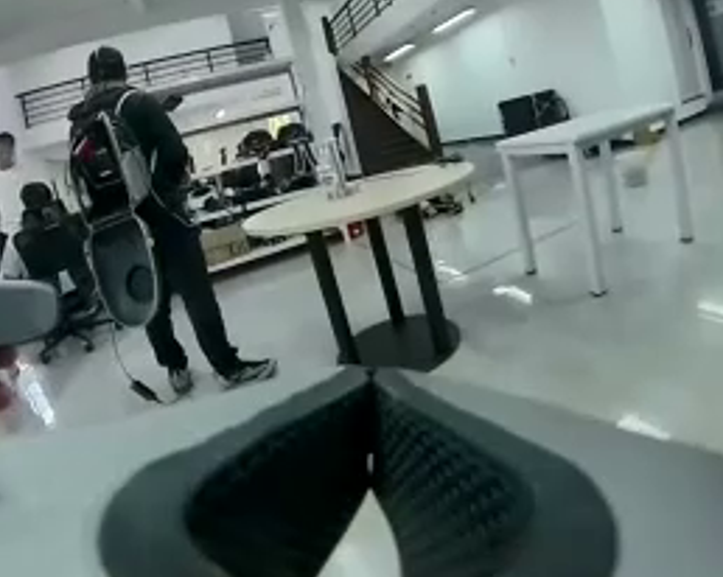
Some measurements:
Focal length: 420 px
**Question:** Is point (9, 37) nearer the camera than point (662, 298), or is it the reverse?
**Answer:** point (662, 298)

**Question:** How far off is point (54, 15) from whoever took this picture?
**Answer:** about 2.90 metres

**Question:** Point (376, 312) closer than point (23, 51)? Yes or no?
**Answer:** yes

